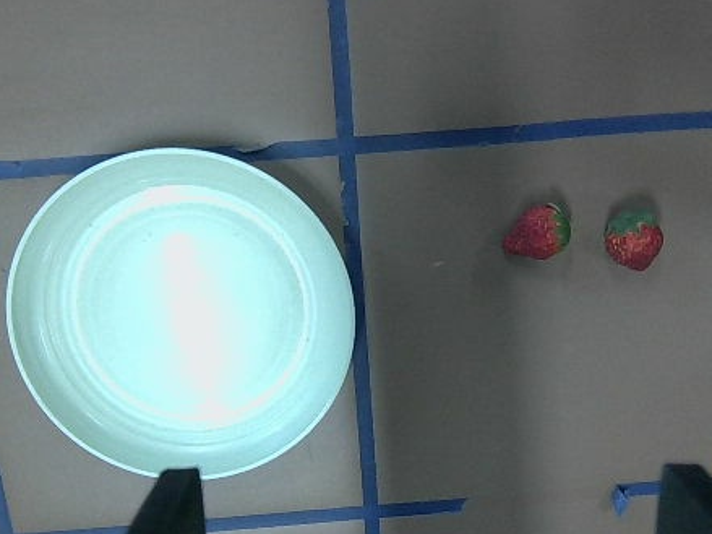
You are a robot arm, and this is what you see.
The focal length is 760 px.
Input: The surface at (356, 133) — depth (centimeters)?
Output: 43.9 cm
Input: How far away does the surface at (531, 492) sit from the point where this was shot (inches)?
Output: 19.3 in
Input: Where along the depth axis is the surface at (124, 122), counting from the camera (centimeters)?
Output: 43.5 cm
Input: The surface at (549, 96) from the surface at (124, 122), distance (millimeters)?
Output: 241 mm
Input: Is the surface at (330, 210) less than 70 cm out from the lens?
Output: yes
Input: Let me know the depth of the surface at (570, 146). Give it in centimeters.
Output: 44.3 cm
